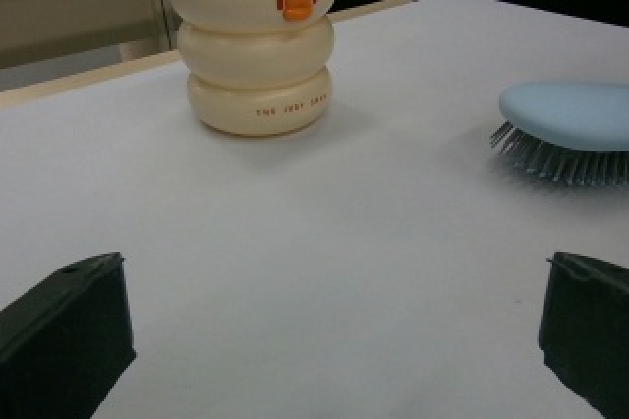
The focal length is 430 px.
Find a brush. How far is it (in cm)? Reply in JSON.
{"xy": [608, 117], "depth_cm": 23.2}
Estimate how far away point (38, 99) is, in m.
0.339
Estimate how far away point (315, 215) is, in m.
0.229
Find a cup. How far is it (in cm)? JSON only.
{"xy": [258, 67], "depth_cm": 25.5}
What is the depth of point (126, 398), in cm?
15.0
